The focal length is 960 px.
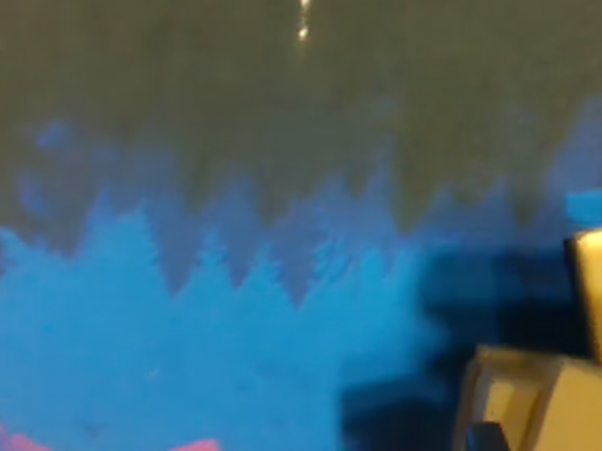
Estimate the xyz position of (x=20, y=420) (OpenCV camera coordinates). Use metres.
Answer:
(-0.109, 0.076, 0.392)

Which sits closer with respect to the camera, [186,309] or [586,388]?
[586,388]

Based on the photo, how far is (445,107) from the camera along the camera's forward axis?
368mm

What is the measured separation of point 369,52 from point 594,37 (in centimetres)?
8.7

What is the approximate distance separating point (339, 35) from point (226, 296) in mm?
111

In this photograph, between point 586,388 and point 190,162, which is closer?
point 586,388

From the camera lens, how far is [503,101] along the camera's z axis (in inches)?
14.41

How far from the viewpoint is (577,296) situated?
35.4 cm

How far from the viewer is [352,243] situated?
0.376 meters

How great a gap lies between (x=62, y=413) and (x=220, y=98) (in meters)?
0.138

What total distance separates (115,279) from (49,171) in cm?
4.8

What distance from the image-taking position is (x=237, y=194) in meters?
0.377

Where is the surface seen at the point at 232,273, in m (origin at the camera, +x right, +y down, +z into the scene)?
(-0.026, 0.019, 0.380)

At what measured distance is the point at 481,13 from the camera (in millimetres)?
363

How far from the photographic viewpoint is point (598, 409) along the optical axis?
0.938 feet

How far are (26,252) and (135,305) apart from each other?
4.6 centimetres

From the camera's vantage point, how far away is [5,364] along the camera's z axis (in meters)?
0.390

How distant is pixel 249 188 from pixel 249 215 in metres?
0.011

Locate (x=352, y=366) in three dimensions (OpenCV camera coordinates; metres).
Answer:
(0.020, 0.056, 0.380)

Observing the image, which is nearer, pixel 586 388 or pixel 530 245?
pixel 586 388

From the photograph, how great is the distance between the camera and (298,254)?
378 mm
